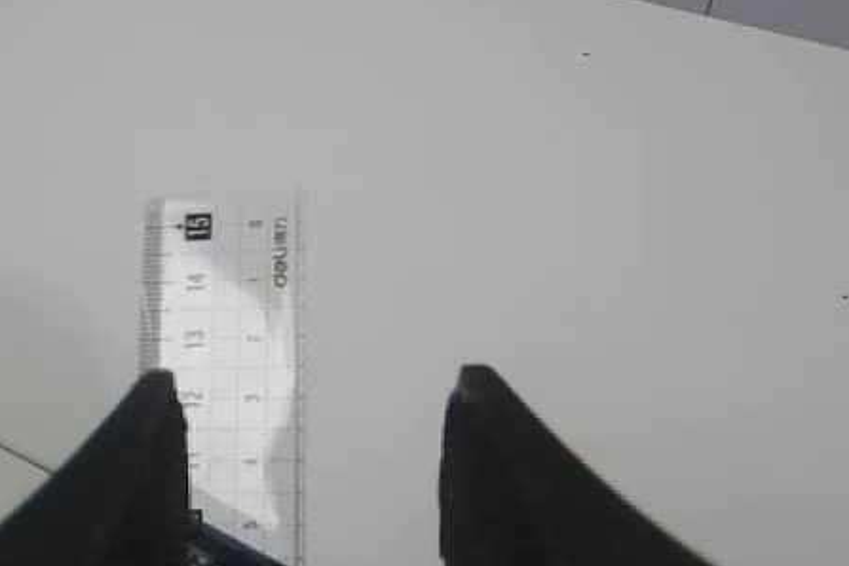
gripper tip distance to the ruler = 4.5cm
